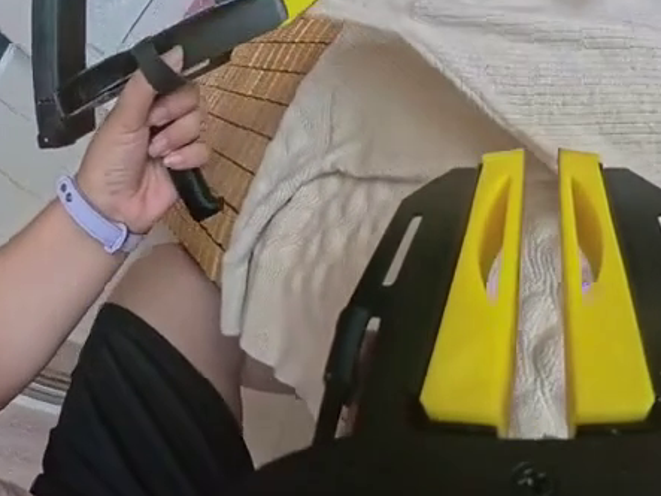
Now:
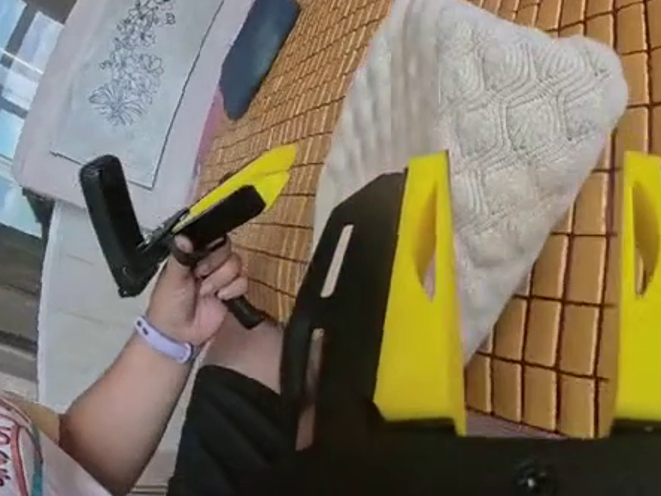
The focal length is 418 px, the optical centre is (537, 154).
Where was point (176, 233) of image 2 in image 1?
moved
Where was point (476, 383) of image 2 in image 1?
hidden
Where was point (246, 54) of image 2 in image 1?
out of view
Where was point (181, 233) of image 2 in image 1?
moved
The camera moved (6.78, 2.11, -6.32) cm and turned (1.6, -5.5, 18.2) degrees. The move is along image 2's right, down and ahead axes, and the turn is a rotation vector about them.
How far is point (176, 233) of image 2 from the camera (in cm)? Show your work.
Same point in image 1: it moved, so can't triangulate
Estimated depth ≈ 25.6 cm
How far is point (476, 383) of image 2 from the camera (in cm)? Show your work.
Same point in image 1: hidden, so can't triangulate
Estimated depth ≈ 22.2 cm
